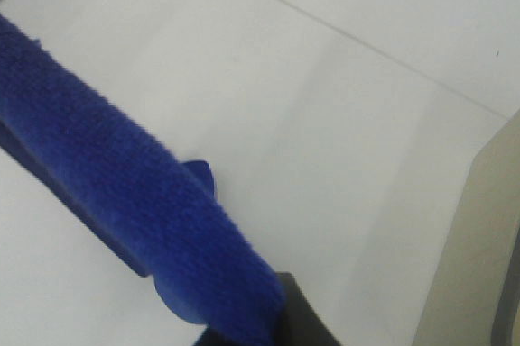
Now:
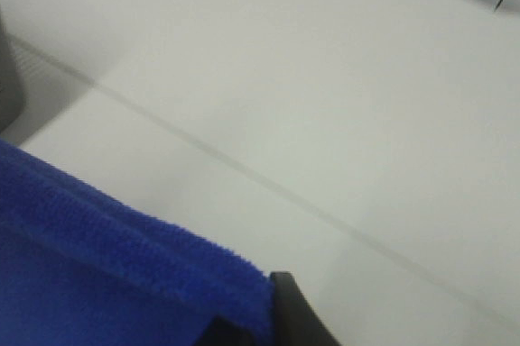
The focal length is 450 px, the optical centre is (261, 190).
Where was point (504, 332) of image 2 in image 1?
[460, 112]
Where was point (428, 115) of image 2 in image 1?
out of view
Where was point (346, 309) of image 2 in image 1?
[329, 91]
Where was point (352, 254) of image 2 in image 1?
[339, 51]
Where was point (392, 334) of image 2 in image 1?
[365, 110]
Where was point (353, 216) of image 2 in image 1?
[343, 21]
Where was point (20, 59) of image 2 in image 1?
out of view
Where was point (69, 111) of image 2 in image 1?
out of view
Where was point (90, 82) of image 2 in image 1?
out of view
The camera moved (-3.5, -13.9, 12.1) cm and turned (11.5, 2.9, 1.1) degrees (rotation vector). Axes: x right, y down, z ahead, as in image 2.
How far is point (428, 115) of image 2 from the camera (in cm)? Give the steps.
Same point in image 1: out of view, so can't triangulate
Depth by eye ≈ 65.6 cm
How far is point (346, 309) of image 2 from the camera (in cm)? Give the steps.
Same point in image 1: (329, 91)
Lens distortion: small
With the camera's turn undone = (329, 91) rotated by (-11.5, -2.9, -1.1) degrees = (303, 182)
Parallax in y = 182 − 309 = -127 px
Pixels from centre = 182 − 190 = -8 px
Depth = (focal length × move down − pixels from centre × move ahead) ÷ parallax = (450 × (-13.9) − (-8) × 12.1) ÷ (-127) = (-6255 − (-96.8)) ÷ (-127) = -6158.2 ÷ (-127) = 48.5 cm
